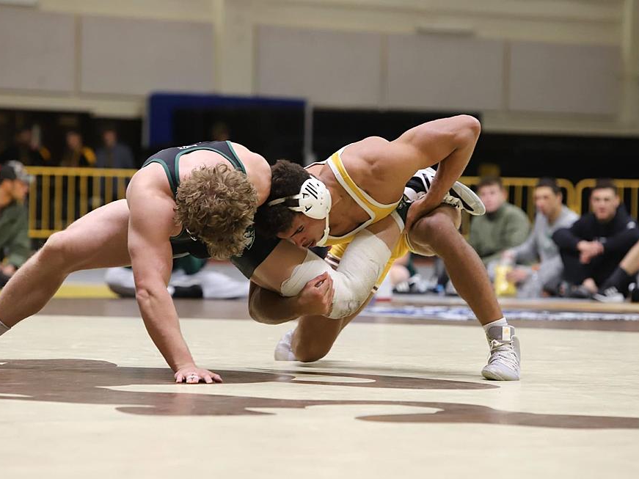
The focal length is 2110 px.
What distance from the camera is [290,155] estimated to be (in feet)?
86.0

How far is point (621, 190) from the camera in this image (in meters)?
23.0

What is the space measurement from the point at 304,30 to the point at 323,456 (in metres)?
23.4

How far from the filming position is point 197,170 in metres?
5.60

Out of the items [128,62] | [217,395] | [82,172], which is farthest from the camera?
[128,62]

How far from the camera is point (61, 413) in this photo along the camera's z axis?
451 cm

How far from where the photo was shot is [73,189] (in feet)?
72.5

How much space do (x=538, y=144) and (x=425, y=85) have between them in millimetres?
1807

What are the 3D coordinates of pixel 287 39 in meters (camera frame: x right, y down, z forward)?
(-0.41, -2.54, 26.72)

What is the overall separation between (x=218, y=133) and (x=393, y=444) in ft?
70.8

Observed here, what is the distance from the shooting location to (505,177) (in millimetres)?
27301

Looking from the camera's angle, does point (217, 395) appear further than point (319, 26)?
No

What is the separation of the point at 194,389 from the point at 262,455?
1.67 m

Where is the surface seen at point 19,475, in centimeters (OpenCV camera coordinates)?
(-47, 37, 328)

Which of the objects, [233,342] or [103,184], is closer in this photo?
[233,342]

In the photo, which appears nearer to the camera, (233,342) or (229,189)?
(229,189)

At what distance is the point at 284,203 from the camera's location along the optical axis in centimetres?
604

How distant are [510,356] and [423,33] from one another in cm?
2146

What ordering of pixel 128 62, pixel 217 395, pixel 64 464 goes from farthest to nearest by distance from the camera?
pixel 128 62 → pixel 217 395 → pixel 64 464

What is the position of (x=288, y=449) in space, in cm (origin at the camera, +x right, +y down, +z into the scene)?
(-6, 37, 377)

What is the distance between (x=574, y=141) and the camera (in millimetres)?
28365

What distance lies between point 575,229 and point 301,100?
36.2ft

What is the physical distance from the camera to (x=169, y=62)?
26.3 metres
